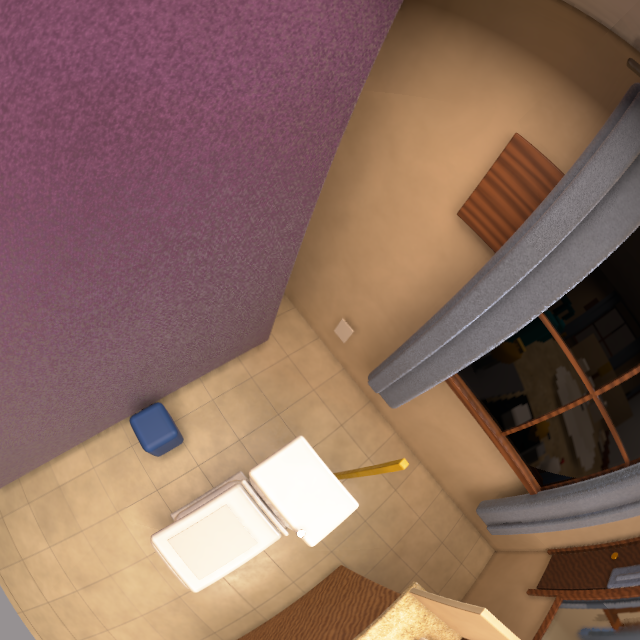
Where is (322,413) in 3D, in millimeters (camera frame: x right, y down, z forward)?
(18, 678, 2059)

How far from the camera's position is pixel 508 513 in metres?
1.232

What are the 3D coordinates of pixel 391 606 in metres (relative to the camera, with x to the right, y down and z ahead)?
(0.289, 1.157, 0.757)

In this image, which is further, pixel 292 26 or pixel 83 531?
pixel 83 531

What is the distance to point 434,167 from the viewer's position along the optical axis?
1105 millimetres

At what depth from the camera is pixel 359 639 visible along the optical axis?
64.0 centimetres

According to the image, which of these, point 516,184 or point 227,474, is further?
point 227,474

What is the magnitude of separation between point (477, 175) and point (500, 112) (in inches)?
11.50

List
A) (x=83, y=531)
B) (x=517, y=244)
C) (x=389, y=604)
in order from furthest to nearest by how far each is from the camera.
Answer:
(x=83, y=531) > (x=389, y=604) > (x=517, y=244)

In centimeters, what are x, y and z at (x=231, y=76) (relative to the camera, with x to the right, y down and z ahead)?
(-21.1, -58.1, 50.9)

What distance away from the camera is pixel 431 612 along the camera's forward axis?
2.442ft

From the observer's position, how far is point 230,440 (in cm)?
175.8

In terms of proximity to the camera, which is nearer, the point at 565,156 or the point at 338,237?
the point at 565,156

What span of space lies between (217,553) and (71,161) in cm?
162.4

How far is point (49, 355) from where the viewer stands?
0.741 m

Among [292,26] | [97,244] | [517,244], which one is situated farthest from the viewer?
[517,244]

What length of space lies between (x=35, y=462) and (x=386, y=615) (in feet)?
6.865

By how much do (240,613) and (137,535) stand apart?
0.805m

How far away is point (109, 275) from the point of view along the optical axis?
74.3cm

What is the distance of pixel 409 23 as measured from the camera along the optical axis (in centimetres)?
77.5

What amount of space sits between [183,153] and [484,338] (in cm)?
120.9

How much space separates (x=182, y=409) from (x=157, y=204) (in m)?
1.487

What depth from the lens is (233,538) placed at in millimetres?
1128
